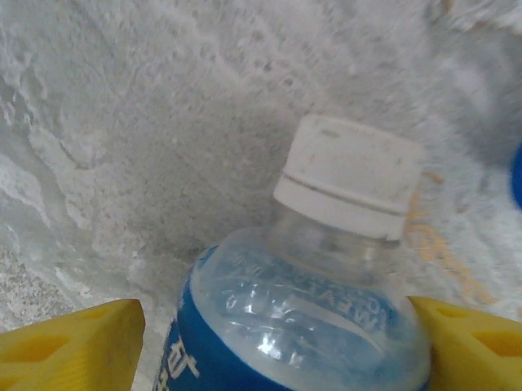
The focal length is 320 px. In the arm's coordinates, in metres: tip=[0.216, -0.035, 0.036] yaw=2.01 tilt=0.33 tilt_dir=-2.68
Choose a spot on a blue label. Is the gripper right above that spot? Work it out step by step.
Blue label: pixel (236, 364)
Where the gripper would land: (269, 316)
Offset right in the picture ≈ -0.006 m
Offset up in the picture ≈ 0.006 m (measured parallel to the ground, though from here the point appears below the landing spot)
Picture right, in the arm's axes = (cos(yaw), sin(yaw)) = (cos(2.01), sin(2.01)) = (-0.425, 0.905)
Picture up, in the arm's axes = (-sin(yaw), cos(yaw)) = (-0.905, -0.425)
Move = offset right · picture right + offset up · picture up = -0.006 · (-0.425, 0.905) + 0.006 · (-0.905, -0.425) = (-0.003, -0.008) m
New position = tip + move = (0.216, -0.035) + (-0.003, -0.008) = (0.213, -0.043) m
Length of the move = √((-0.003)² + (-0.008)²) = 0.009 m
Lined up (within 0.02 m)? 0.009 < 0.02, so yes
